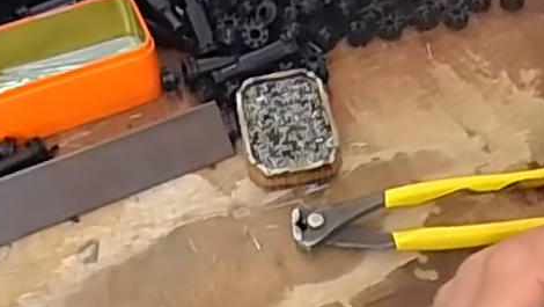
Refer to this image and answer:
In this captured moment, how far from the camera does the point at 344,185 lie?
1.579ft

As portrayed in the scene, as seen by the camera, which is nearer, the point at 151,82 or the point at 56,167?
the point at 56,167

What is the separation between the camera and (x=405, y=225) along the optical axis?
456mm

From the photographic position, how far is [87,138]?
20.64 inches

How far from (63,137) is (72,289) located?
0.401ft

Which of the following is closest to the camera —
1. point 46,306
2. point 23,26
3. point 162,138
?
point 46,306

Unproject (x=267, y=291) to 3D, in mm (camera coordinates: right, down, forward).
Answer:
(-2, 80, 436)

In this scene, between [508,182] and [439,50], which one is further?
[439,50]

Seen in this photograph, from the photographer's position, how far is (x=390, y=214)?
45.7 cm

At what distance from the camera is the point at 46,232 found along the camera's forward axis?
0.471 m

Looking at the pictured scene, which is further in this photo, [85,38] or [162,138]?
[85,38]

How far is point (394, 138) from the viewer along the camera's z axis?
1.643ft

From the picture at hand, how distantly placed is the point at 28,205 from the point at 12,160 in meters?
0.042

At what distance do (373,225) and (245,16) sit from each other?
19.2cm

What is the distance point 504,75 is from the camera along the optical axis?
525mm

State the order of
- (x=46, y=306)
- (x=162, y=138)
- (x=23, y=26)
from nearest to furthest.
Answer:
(x=46, y=306) → (x=162, y=138) → (x=23, y=26)

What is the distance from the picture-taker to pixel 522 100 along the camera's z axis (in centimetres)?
51.1

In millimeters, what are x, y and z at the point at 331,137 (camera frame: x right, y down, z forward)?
(38, -10, 481)

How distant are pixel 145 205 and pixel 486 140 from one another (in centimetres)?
22.7

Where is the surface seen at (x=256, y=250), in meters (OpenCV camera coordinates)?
(-0.009, 0.059, 0.454)

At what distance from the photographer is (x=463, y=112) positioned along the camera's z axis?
508 millimetres

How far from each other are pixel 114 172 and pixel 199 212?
2.47 inches

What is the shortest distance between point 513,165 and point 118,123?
269 millimetres
